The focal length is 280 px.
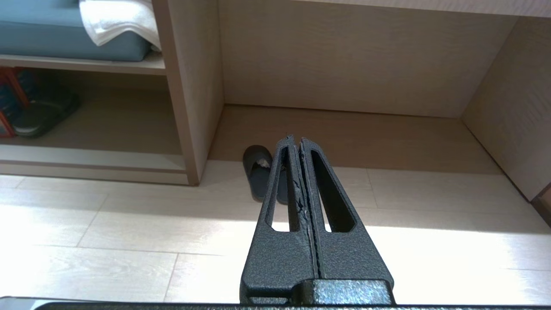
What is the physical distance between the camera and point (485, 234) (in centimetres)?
85.9

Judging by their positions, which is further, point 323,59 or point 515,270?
point 323,59

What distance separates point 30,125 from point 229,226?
778 millimetres

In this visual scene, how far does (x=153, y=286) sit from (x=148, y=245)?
0.123 m

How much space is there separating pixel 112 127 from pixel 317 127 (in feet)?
2.692

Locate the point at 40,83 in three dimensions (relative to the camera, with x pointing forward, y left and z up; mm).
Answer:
(1094, 929, 284)

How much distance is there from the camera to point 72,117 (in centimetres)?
108.0

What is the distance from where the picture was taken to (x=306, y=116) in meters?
1.286

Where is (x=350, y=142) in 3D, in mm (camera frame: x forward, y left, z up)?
(1165, -311, 55)

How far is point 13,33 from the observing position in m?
0.657

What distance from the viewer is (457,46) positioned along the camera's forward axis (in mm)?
1103

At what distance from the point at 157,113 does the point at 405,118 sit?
110.3 centimetres

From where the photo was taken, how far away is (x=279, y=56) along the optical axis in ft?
3.821

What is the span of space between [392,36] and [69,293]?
4.350 ft

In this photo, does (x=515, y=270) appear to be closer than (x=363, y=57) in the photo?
Yes

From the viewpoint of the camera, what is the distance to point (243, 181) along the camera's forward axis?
3.220ft

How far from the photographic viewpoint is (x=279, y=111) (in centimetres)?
130.0

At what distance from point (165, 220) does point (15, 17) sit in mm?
620

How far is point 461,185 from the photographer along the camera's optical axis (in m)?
1.009

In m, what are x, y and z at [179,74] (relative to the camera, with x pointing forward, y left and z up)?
(0.687, 0.237, 0.199)
